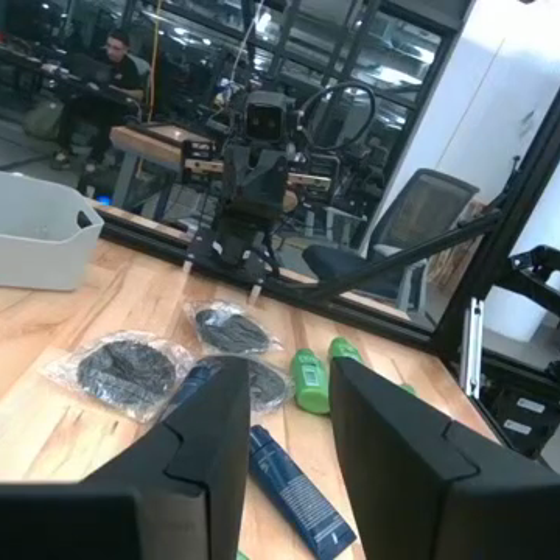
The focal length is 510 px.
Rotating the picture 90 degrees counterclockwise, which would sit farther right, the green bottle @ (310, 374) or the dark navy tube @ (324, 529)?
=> The dark navy tube.
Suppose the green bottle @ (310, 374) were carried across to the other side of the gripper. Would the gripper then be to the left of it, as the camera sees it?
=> No.
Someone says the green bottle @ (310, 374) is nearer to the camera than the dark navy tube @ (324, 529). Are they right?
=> No.
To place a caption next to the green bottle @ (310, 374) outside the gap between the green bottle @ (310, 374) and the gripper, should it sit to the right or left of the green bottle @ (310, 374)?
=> Right.
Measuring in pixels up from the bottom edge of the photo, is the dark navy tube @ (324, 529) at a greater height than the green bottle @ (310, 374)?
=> No.
